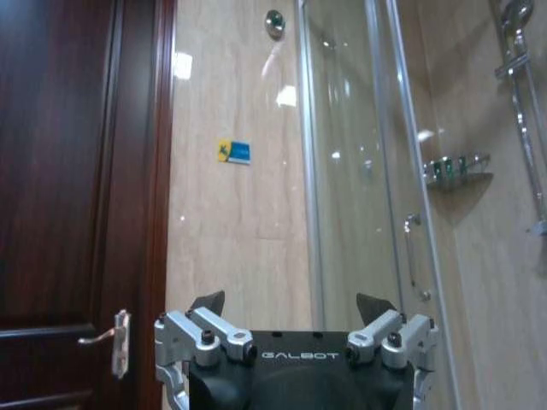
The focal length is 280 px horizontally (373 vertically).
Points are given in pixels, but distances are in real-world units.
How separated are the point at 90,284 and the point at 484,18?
1874 mm

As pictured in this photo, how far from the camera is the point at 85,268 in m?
0.843

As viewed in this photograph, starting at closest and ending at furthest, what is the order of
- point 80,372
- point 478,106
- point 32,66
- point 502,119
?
point 80,372, point 32,66, point 502,119, point 478,106

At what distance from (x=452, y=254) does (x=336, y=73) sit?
92.6cm

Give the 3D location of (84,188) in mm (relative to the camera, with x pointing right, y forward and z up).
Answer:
(-613, 884, 52)

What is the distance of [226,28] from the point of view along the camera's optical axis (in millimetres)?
1098

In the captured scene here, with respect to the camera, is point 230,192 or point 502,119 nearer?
point 230,192

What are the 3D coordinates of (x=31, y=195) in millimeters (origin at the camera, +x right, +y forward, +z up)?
(-733, 827, 33)

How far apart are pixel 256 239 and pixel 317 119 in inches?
17.93

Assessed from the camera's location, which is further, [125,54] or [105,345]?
[125,54]

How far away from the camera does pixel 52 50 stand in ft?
3.038

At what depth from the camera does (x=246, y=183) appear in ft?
3.293

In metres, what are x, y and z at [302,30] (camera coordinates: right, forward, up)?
(0.120, 1.218, 0.595)

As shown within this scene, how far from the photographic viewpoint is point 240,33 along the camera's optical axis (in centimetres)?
111.9

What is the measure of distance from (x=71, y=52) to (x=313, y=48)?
905mm

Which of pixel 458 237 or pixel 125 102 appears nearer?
pixel 125 102

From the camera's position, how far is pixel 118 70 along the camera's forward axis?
0.996 meters

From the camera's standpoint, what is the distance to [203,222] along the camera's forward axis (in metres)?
0.917

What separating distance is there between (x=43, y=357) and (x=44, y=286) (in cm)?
14.6

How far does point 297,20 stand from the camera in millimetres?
1237

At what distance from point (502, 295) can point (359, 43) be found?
1.043 m

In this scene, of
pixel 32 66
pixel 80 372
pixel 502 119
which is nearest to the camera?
pixel 80 372

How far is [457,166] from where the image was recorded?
1358mm
